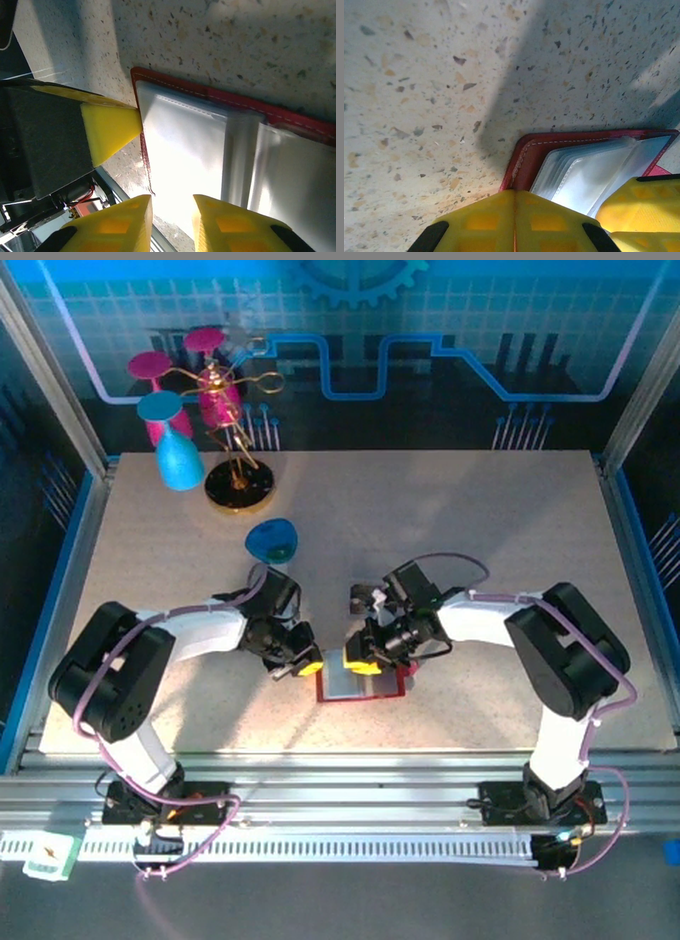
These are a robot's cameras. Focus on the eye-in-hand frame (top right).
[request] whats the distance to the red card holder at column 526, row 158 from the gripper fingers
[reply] roughly 2.5 centimeters
